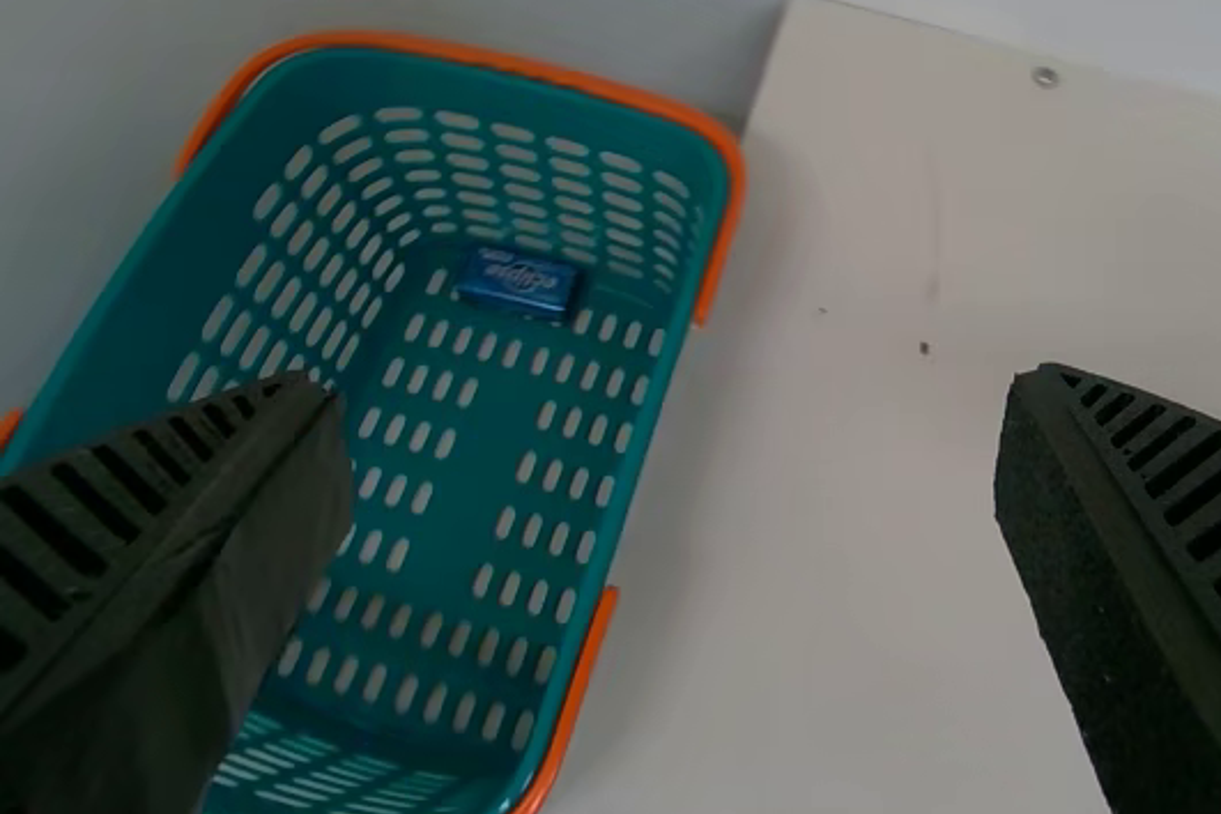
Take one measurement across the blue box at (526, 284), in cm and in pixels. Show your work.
Real size ≈ 8.0 cm
Edge pixels: (464, 271), (574, 295)
Apparent size = √((574 − 464)² + (295 − 271)²) = 113 px
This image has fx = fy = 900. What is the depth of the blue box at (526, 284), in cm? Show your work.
Depth = focal length × real size ÷ apparent size = 900 × 8.0 ÷ 113 = 63.7 cm
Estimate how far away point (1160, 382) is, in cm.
48.3
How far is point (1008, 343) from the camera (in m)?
0.486
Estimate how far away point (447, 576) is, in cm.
55.4
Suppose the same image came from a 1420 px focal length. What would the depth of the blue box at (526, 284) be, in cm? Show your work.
Depth = focal length × real size ÷ apparent size = 1420 × 8.0 ÷ 113 = 100.5 cm
